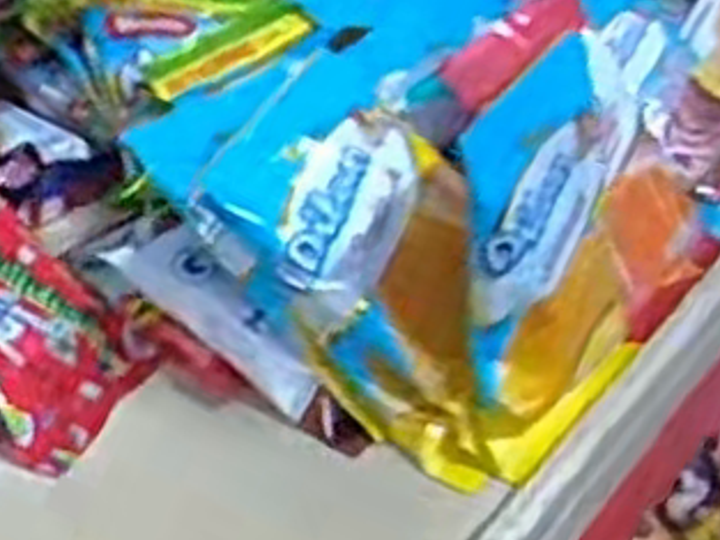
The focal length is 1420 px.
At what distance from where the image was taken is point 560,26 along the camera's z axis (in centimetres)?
46.6

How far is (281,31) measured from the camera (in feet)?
1.743

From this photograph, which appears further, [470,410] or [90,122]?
[90,122]

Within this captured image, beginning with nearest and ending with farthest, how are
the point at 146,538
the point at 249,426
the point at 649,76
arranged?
the point at 146,538 < the point at 249,426 < the point at 649,76

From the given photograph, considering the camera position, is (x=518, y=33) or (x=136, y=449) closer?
(x=136, y=449)

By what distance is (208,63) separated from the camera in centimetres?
51.0

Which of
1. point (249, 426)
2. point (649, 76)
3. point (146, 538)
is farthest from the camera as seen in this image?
point (649, 76)

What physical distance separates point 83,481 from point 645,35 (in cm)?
26.4

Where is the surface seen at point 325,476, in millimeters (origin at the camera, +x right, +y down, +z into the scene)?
(-10, 58, 401)

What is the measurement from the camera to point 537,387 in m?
0.391

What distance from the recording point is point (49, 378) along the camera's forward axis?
1.356ft

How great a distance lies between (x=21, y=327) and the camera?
416 millimetres

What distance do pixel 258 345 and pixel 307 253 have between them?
40 mm

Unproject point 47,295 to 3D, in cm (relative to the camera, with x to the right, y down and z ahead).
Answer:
(-9.5, 0.8, 42.7)

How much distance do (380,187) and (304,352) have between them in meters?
0.053

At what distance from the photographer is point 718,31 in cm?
57.2

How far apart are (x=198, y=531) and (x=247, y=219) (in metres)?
0.084

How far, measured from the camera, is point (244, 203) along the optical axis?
1.264ft

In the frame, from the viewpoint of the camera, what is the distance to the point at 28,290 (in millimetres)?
424

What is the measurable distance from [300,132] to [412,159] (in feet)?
0.121

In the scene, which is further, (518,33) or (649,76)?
(649,76)

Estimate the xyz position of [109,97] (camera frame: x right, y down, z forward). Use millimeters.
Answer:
(-91, -63, 508)

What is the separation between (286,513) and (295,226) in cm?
7.8
